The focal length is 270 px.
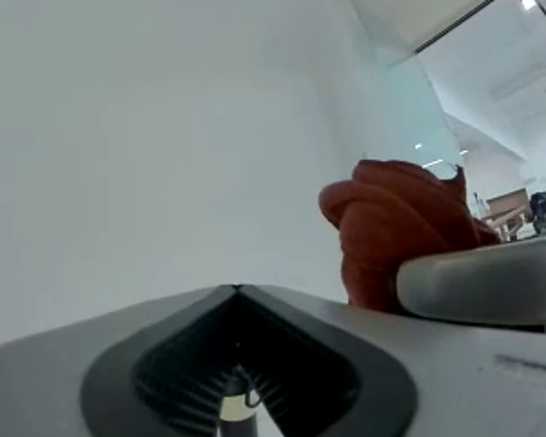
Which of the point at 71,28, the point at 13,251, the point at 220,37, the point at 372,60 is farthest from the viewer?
the point at 372,60

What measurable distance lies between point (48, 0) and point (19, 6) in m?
0.084

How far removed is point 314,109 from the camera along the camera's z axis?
3.099ft

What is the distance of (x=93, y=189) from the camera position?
49.4 centimetres

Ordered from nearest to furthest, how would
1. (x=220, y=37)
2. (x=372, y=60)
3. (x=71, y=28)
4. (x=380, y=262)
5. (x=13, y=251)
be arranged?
(x=380, y=262) → (x=13, y=251) → (x=71, y=28) → (x=220, y=37) → (x=372, y=60)

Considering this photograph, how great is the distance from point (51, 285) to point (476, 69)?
3074mm

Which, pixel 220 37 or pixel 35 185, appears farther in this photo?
pixel 220 37

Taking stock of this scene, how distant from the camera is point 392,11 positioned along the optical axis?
5.467 ft

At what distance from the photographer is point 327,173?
0.914 m

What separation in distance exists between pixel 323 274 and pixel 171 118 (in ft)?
2.003

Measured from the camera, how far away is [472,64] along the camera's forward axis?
6.221 feet

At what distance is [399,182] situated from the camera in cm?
12.8

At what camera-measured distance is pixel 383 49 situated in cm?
131.2

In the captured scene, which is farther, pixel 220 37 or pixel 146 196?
pixel 220 37

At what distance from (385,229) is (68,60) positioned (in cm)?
74.4

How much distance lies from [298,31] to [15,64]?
1.067m

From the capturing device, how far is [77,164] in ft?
1.565

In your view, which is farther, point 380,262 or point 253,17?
point 253,17

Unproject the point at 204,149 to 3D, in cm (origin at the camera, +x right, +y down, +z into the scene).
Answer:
(-17.4, -17.3, 66.2)

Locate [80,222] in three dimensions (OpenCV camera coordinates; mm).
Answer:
(-381, 22, 473)

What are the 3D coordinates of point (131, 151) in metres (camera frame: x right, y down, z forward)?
(-0.319, -0.144, 0.551)

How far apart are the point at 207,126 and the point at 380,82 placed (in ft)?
3.632

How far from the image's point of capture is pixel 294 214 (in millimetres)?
797
